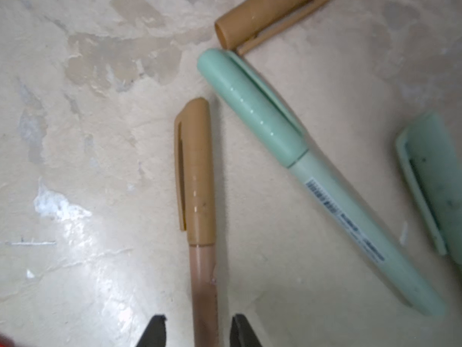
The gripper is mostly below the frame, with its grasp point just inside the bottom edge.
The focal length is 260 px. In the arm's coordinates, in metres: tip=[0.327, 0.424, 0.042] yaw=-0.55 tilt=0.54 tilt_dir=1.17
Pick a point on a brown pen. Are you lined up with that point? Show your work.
Brown pen: at (203, 278)
Going straight down, the gripper lands at: (198, 317)
Offset right in the picture: about 0.002 m
Offset up in the picture: about 0.015 m
Picture right, in the arm's axes = (cos(yaw), sin(yaw)) = (cos(-0.55), sin(-0.55)) = (0.853, -0.523)
Picture up, in the arm's axes = (-sin(yaw), cos(yaw)) = (0.523, 0.853)
Move = offset right * picture right + offset up * picture up = 0.002 * (0.853, -0.523) + 0.015 * (0.523, 0.853) = (0.010, 0.012) m
Goal = tip + move = (0.327, 0.424) + (0.010, 0.012) = (0.337, 0.436) m
Length of the move = sqrt(0.010^2 + 0.012^2) = 0.016 m
Lined up (within 0.02 m)? 0.016 < 0.02, so yes
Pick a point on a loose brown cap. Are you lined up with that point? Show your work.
Loose brown cap: at (275, 6)
Going straight down, the gripper lands at: (198, 317)
Offset right in the picture: about 0.033 m
Offset up in the picture: about 0.122 m
Picture right, in the arm's axes = (cos(yaw), sin(yaw)) = (cos(-0.55), sin(-0.55)) = (0.853, -0.523)
Picture up, in the arm's axes = (-sin(yaw), cos(yaw)) = (0.523, 0.853)
Move = offset right * picture right + offset up * picture up = 0.033 * (0.853, -0.523) + 0.122 * (0.523, 0.853) = (0.092, 0.087) m
Goal = tip + move = (0.327, 0.424) + (0.092, 0.087) = (0.419, 0.511) m
Length of the move = sqrt(0.092^2 + 0.087^2) = 0.127 m
Lined up (within 0.02 m)? 0.127 >= 0.02, so no
